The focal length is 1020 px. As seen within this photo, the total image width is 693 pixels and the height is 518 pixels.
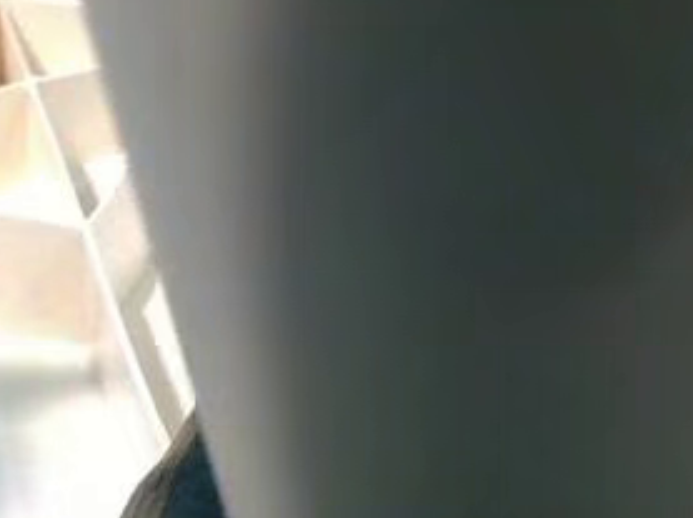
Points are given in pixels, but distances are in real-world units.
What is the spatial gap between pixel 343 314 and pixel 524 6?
0.019 metres

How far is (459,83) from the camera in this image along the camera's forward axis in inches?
1.72

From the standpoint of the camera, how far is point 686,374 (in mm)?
49

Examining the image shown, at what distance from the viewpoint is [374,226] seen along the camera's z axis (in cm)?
4.9

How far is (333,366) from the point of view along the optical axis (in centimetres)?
5.4

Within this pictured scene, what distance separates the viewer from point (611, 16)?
4.1cm

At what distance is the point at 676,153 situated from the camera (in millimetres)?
43

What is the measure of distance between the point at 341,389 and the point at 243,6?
21 millimetres

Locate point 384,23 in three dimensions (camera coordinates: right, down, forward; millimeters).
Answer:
(2, -10, 43)

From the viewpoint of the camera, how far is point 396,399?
5.3cm

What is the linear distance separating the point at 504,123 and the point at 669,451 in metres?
0.020

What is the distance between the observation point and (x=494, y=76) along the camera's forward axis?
43 millimetres

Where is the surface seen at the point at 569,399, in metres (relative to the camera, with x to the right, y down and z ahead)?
(0.011, 0.007, 0.050)

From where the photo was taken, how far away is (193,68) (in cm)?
5.0

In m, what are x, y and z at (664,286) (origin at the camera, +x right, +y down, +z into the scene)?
(0.015, 0.001, 0.047)
